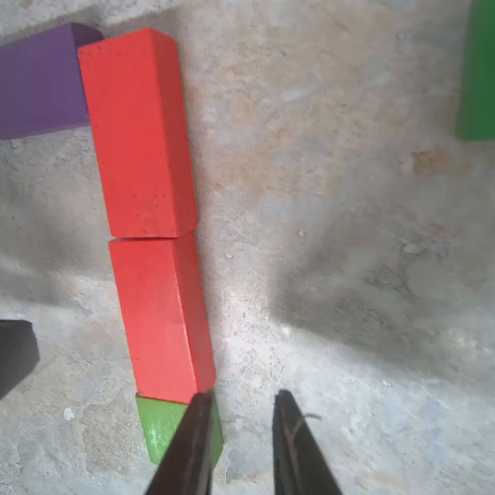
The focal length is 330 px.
(1) gripper aperture needed for the red block near [131, 64]? Use mm.
Solution: approximately 32mm
(2) how far away is the red block near [131, 64] from the camera in this shot
Use mm.
Solution: approximately 104mm
(3) What's the distance from my viewpoint to the purple block near [25, 87]? Use mm.
Solution: approximately 122mm
(4) How far is the red block near [131, 64] located from the purple block near [25, 87]? Use mm.
Solution: approximately 48mm
